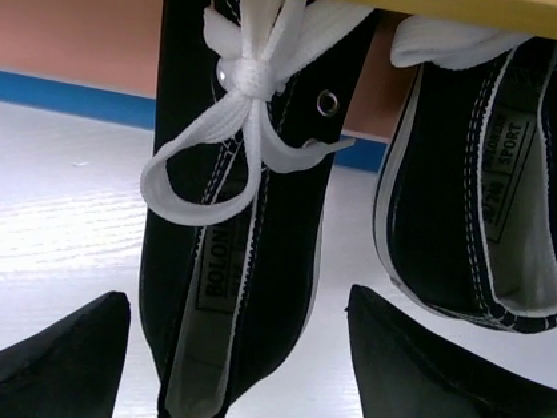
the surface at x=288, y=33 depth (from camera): 124 mm
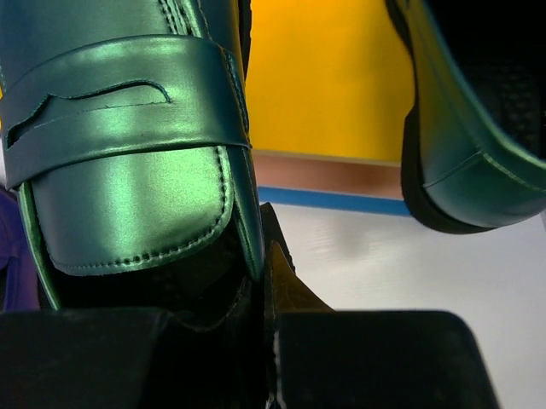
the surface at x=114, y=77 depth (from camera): 90 mm
